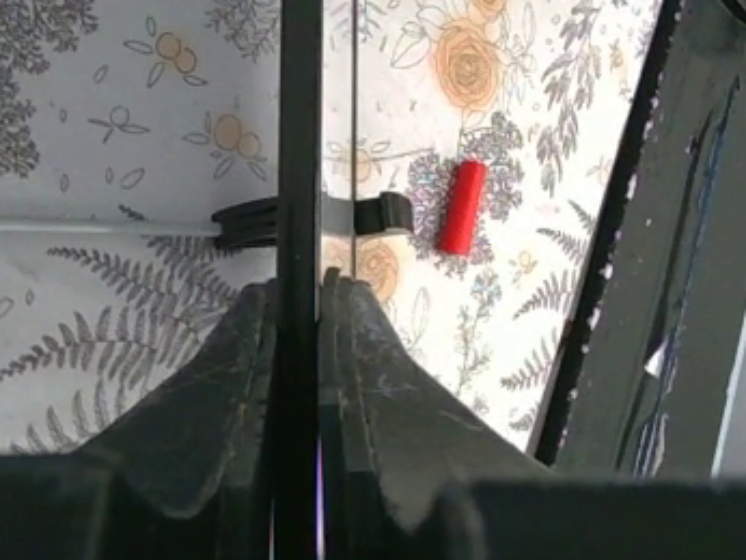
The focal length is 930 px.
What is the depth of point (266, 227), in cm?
32.5
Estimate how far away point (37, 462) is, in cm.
3.5
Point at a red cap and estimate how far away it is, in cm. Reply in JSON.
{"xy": [468, 182], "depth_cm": 39.2}
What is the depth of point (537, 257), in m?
0.43
